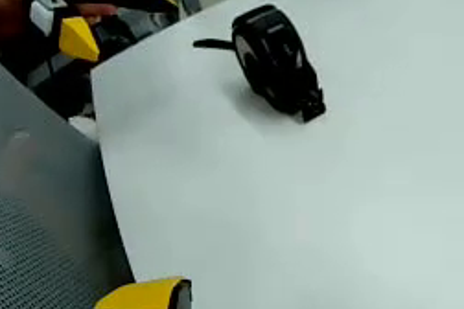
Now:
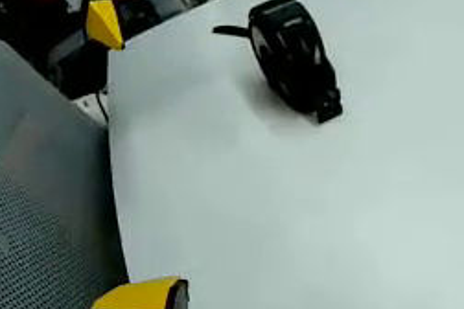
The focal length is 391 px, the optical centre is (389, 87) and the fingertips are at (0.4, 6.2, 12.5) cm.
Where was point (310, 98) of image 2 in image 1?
[294, 99]
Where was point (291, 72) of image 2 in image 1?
[276, 77]
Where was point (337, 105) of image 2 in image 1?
[321, 104]
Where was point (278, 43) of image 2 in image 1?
[263, 49]
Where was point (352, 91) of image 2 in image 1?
[334, 92]
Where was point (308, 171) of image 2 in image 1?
[297, 174]
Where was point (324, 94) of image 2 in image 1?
[308, 95]
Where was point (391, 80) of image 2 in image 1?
[371, 80]
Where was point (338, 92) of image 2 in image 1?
[320, 92]
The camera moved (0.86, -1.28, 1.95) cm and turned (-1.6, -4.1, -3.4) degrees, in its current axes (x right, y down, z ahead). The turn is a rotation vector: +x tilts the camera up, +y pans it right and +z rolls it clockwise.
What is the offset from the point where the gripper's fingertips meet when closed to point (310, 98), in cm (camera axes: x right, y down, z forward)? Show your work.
In image 1: (294, 99)
Lens distortion: small
With the camera's turn undone = (294, 99) rotated by (1.6, 4.1, 3.4) degrees = (323, 83)
Disparity in y = 83 - 98 = -15 px
Pixels from centre = 83 - 87 = -4 px
Depth = (focal length × move down - pixels from centre × move ahead) / disparity = (391 × (-1.28) - (-4) × 1.95) / (-15) = (-500.48 - (-7.8)) / (-15) = -492.68 / (-15) = 32.8 cm
Right of the camera ≈ -6.8 cm
Down from the camera ≈ 0.9 cm
From the fingertips = (right, down, depth) - fingertips = (-6.8, 0.9, 32.8) - (0.4, 6.2, 12.5) = (-7.2, -5.3, 20.3) cm
Is that point where the fingertips would close? no
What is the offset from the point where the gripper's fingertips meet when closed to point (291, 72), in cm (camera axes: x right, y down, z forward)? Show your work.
In image 1: (276, 77)
Lens distortion: too large to triangulate
Estimated depth ≈ 32.8 cm
Right of the camera ≈ -8.4 cm
Down from the camera ≈ -1.3 cm
From the fingertips = (right, down, depth) - fingertips = (-8.4, -1.3, 32.8) - (0.4, 6.2, 12.5) = (-8.8, -7.5, 20.3) cm
Is that point where the fingertips would close? no
